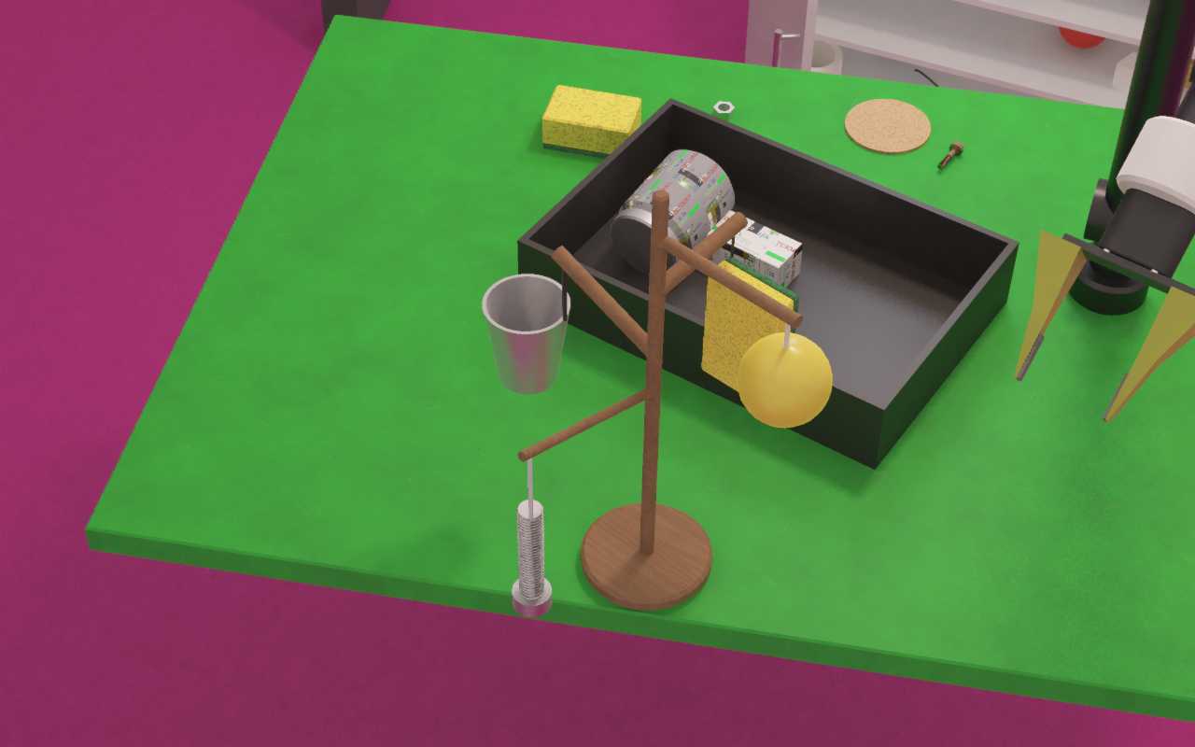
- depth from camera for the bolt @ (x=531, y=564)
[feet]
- 5.0 feet
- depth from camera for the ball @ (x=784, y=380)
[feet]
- 4.5 feet
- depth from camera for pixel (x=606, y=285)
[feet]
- 6.0 feet
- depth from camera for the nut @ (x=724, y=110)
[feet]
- 6.9 feet
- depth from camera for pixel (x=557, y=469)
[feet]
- 5.8 feet
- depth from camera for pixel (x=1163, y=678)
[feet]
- 5.3 feet
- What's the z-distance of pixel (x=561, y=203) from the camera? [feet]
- 6.2 feet
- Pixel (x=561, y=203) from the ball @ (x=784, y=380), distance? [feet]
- 1.8 feet
